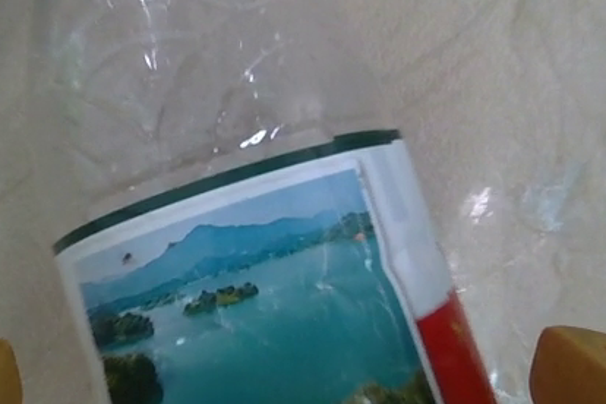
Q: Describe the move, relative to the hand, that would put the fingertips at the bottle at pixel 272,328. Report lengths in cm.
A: right 0.0 cm; up 2.1 cm; back 1.5 cm
